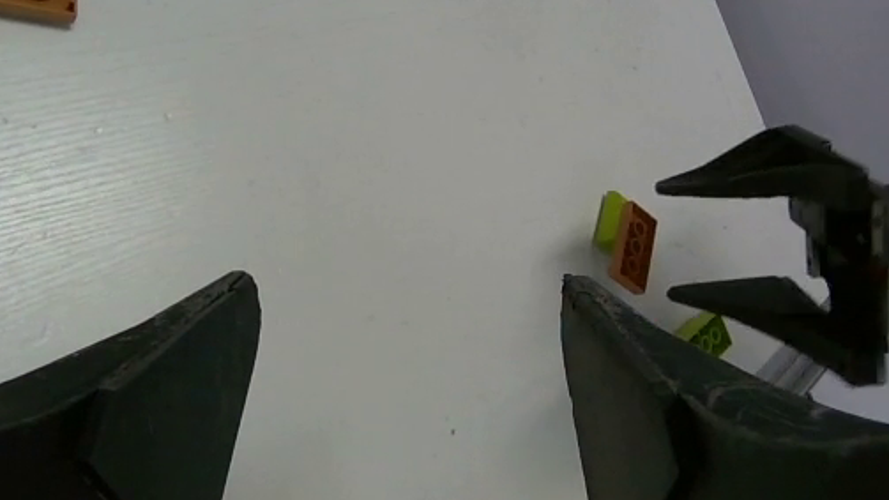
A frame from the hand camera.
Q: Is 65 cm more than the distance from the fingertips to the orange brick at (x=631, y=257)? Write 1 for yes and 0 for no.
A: 1
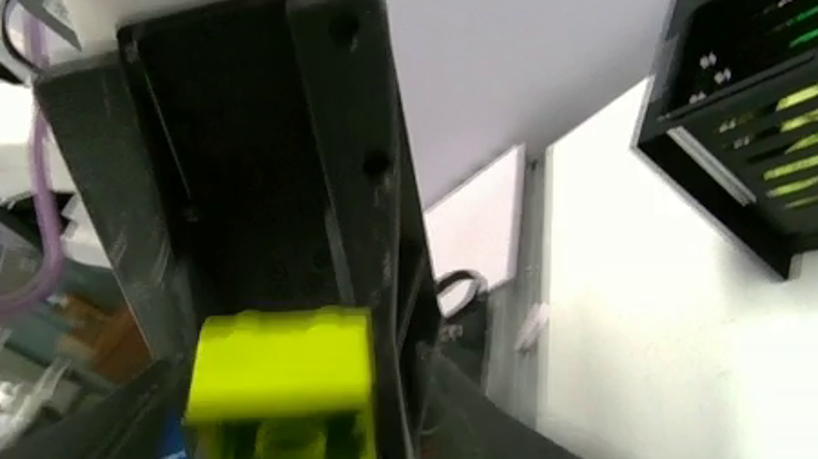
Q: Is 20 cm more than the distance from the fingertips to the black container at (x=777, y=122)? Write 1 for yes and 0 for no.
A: 0
